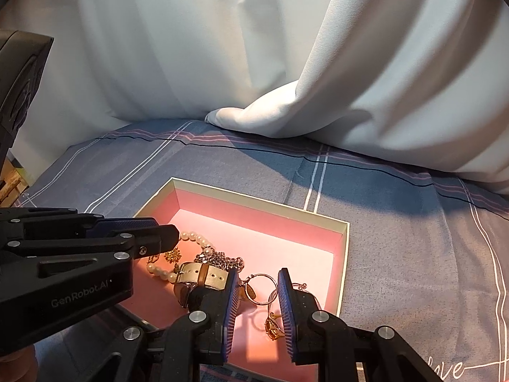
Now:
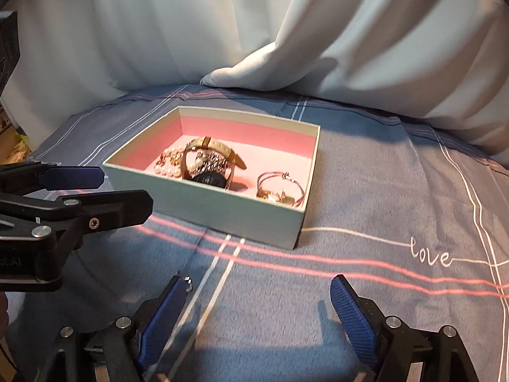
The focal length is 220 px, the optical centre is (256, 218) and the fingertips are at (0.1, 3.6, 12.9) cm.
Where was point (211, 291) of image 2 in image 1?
out of view
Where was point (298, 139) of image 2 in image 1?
[321, 233]
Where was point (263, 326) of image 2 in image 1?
out of view
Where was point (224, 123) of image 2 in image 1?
[230, 206]
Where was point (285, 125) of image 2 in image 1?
[306, 218]
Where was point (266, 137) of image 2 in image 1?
[282, 228]
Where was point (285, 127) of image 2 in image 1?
[305, 220]
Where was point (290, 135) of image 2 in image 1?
[311, 228]
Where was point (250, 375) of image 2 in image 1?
out of view
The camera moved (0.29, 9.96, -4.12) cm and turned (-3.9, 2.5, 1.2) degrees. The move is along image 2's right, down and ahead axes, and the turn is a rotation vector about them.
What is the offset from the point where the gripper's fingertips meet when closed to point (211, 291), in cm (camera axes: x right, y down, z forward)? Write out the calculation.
Same point in image 1: out of view, so can't triangulate
Depth ≈ 15.9 cm
Right of the camera ≈ -3.4 cm
Down from the camera ≈ 5.5 cm
Offset = (right, down, depth) − fingertips = (-3.4, 5.5, 15.9) − (0.1, 3.6, 12.9) = (-3.5, 1.9, 3.0) cm
Would the fingertips close on that exact spot? no
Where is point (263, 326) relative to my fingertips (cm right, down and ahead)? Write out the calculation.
Same point in image 1: out of view, so can't triangulate
Depth ≈ 13.8 cm
Right of the camera ≈ 0.5 cm
Down from the camera ≈ 7.4 cm
Offset = (right, down, depth) − fingertips = (0.5, 7.4, 13.8) − (0.1, 3.6, 12.9) = (0.4, 3.8, 0.9) cm
Would the fingertips close on that exact spot? no
